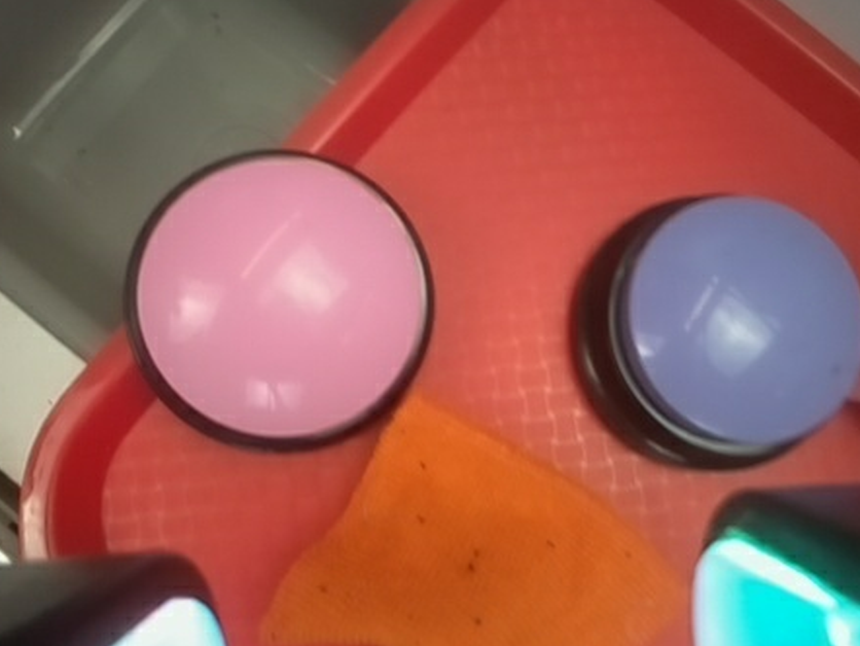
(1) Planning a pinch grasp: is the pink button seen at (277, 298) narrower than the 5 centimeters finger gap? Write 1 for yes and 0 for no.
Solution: 0
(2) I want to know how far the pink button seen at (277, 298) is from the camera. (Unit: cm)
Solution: 16
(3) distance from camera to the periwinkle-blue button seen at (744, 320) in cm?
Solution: 18
